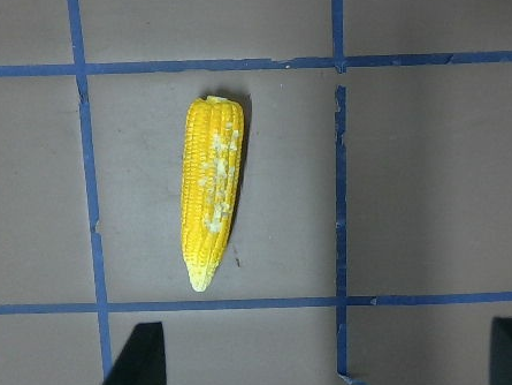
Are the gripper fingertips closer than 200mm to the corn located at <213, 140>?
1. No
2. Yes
1
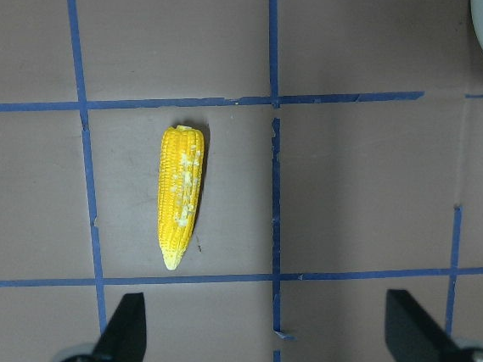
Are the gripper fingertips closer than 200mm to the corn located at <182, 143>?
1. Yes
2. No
2
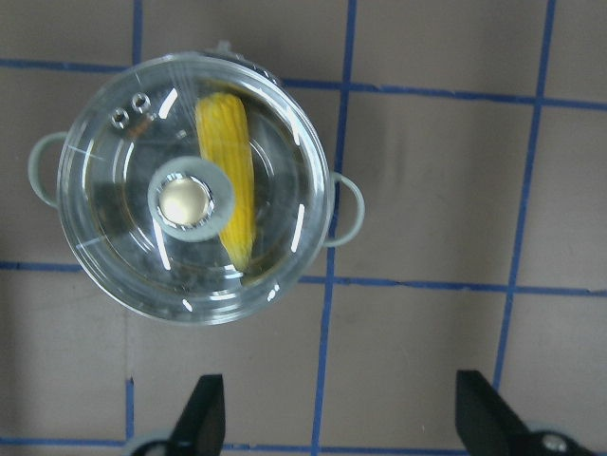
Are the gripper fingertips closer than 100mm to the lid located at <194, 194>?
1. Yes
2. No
2
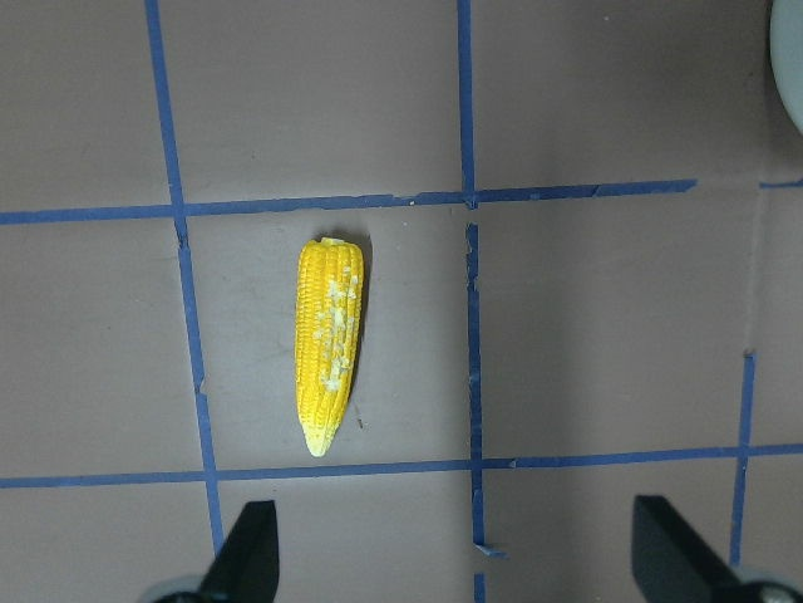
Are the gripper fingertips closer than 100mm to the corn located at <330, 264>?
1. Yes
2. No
2
